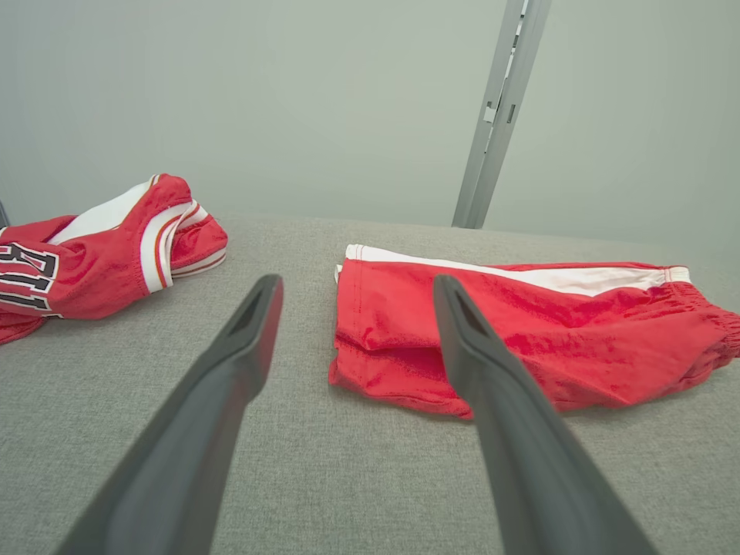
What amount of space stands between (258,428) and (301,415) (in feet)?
0.09

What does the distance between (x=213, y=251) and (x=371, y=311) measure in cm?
15.8

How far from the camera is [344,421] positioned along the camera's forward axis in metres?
0.23

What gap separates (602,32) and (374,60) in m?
0.41

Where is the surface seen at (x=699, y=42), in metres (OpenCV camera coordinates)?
(0.611, -0.436, 0.687)

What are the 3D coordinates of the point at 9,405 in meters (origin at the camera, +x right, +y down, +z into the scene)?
(-0.218, 0.078, 0.209)

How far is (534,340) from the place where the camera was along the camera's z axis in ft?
0.93

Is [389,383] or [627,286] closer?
[389,383]

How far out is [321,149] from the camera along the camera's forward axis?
0.73 m

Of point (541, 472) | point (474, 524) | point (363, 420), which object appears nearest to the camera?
point (541, 472)

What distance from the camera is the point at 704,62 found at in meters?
0.71

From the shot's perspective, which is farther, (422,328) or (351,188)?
(351,188)

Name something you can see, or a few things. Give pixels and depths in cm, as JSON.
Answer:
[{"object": "shorts", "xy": [546, 338], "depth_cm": 28.1}]

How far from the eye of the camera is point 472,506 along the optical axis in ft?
0.68

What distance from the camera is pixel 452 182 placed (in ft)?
2.60

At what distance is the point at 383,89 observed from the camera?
2.244 feet

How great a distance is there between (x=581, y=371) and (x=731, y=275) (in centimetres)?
41.0

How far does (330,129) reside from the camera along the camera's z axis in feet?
2.33
